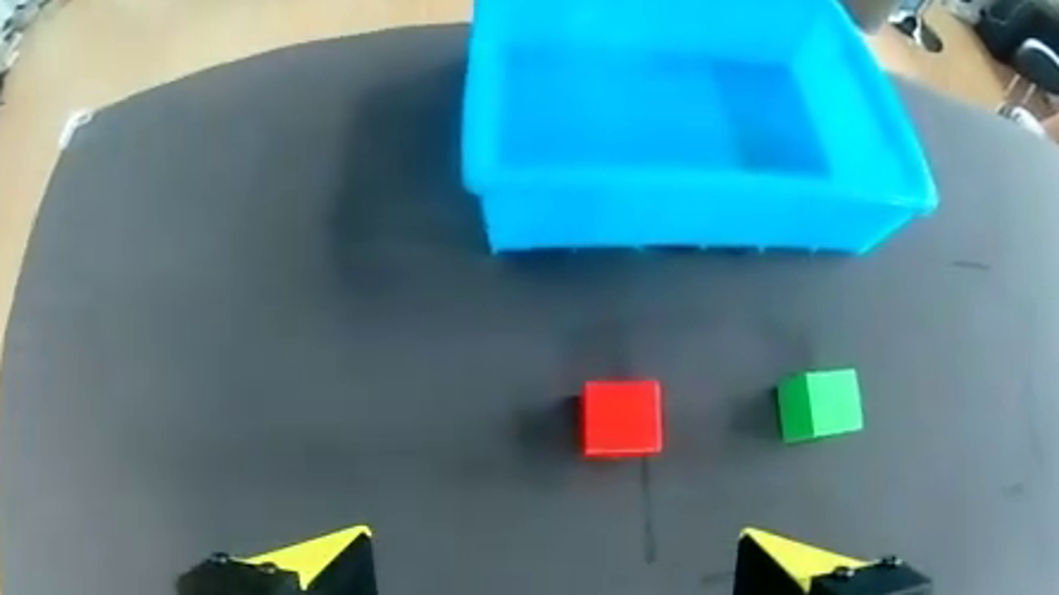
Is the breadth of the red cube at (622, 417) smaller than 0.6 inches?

no

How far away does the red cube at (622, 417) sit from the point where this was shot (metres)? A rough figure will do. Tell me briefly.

The distance from the camera to the red cube at (622, 417) is 0.20 metres.

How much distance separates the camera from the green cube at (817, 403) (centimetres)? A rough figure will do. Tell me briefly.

The distance from the camera to the green cube at (817, 403) is 20 centimetres.

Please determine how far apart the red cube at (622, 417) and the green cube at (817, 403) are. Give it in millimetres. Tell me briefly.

From the red cube at (622, 417) to the green cube at (817, 403) it is 90 millimetres.

